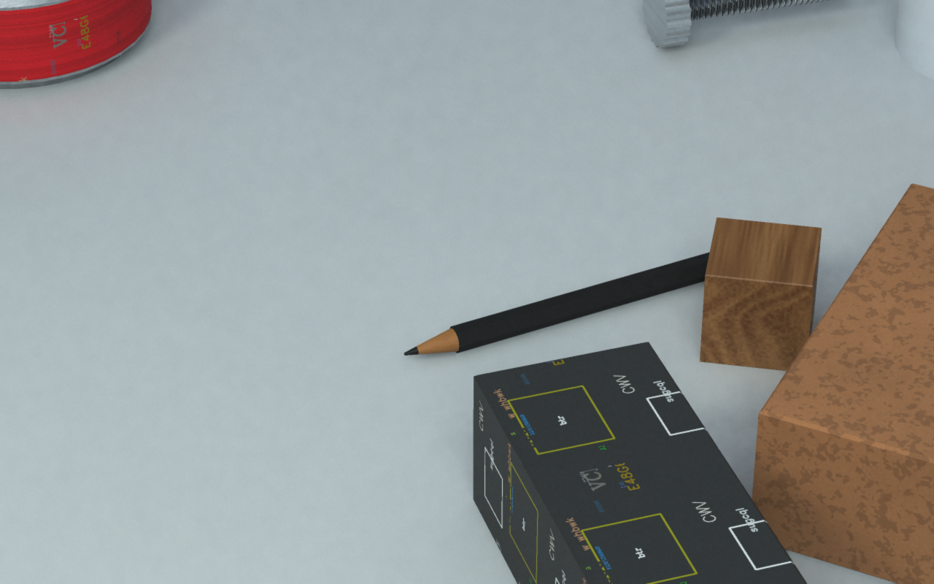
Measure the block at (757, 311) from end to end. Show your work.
Physical size ≈ 4.0 cm
Endpoints: (752, 366), (766, 222)
Apparent size = √((766 − 752)² + (366 − 222)²) = 145 px
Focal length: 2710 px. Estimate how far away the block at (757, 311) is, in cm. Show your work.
Distance = focal length × physical size / apparent size = 2710 × 4.0 / 145 = 74.8 cm
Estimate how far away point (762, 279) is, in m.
0.713
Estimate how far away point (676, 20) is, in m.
0.858
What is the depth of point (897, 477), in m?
0.639
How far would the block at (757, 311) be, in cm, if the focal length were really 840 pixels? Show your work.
Distance = focal length × physical size / apparent size = 840 × 4.0 / 145 = 23.2 cm
